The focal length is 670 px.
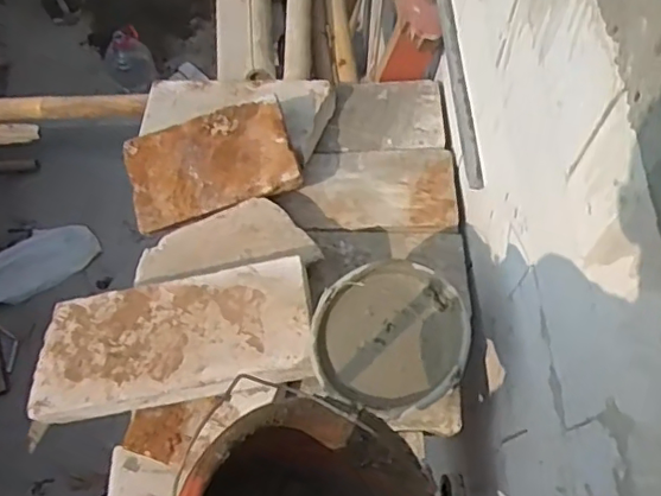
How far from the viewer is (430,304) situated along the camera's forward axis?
1153 millimetres

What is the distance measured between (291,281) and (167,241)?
1.172 feet

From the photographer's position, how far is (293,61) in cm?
186.4

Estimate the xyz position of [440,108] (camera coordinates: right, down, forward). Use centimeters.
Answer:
(27.6, -34.9, 168.9)

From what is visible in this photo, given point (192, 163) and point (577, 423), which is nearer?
point (577, 423)

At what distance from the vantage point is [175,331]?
1.19 metres

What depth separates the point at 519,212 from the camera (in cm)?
111.7

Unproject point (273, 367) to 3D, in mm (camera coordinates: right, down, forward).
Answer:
(-98, 205, 1158)

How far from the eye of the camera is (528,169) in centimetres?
105.7

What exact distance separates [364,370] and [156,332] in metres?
0.38

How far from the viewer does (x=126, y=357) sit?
1.19 meters

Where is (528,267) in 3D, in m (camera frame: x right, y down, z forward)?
(0.318, 0.031, 1.086)

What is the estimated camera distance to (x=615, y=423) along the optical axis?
2.528 feet

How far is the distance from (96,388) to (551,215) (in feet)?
2.61

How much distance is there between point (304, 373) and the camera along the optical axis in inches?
45.72

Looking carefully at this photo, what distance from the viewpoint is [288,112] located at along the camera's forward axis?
1590 millimetres

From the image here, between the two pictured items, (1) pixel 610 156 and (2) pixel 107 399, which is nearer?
(1) pixel 610 156

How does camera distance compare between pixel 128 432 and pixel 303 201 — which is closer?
pixel 128 432

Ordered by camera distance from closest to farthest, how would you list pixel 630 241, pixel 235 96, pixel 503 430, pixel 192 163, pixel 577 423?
pixel 630 241 < pixel 577 423 < pixel 503 430 < pixel 192 163 < pixel 235 96

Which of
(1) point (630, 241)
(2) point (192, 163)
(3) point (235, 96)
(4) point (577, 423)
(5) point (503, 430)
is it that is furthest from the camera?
(3) point (235, 96)

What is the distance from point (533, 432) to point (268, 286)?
51.5 cm

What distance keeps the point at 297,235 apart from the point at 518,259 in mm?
459

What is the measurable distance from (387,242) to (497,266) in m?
0.30
